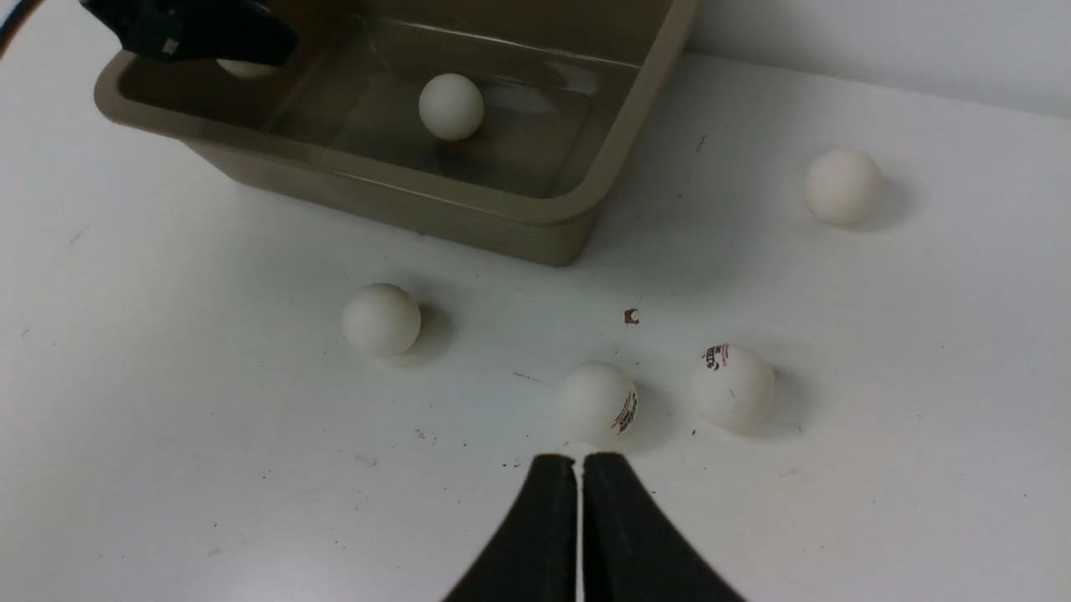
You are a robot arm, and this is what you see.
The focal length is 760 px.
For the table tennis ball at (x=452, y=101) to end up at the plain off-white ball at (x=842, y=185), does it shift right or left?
right
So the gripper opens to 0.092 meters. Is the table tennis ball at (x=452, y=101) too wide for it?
no
